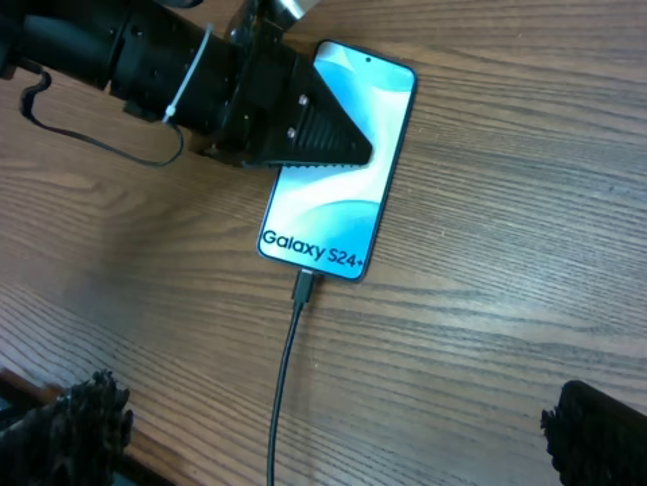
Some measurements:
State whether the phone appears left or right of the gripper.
left

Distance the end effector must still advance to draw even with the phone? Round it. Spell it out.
twenty-two centimetres

